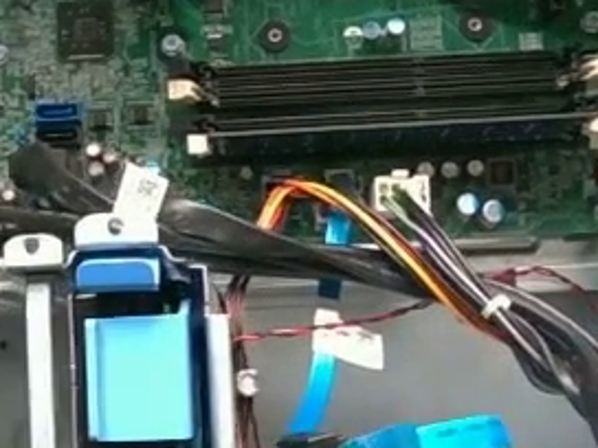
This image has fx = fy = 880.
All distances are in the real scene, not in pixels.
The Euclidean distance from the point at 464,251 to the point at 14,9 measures nineteen centimetres.
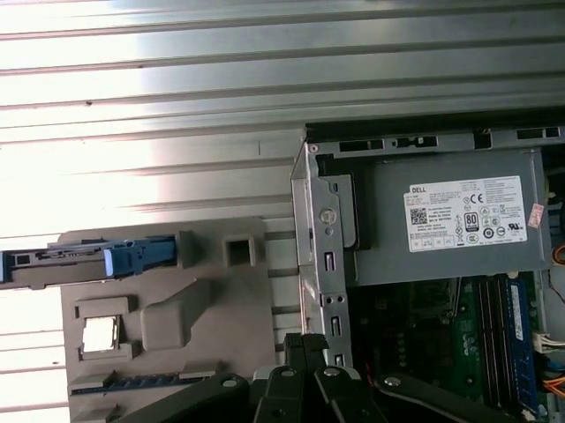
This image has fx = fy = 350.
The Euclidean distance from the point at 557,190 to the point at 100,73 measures forty-nine centimetres.
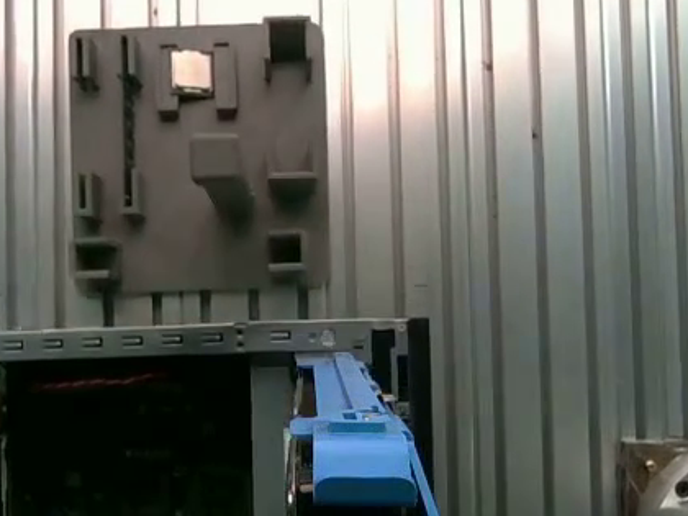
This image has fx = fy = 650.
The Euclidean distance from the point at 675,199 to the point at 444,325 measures twenty-two centimetres.
